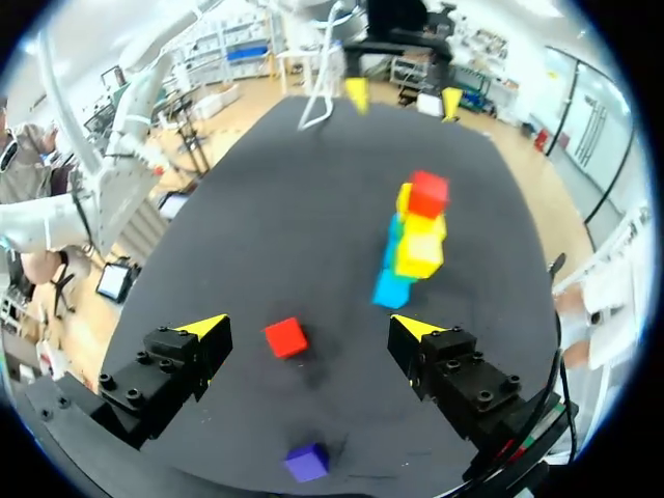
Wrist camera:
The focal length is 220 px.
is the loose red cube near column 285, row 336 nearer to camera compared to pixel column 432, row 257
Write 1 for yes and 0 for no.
0
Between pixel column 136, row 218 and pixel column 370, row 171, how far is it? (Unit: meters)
0.605 meters
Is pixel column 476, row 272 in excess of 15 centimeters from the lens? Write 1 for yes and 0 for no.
1
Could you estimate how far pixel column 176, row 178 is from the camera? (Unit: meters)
1.589 meters
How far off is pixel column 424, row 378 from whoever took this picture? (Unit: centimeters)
6.2 centimeters
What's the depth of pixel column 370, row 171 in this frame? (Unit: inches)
14.0 inches
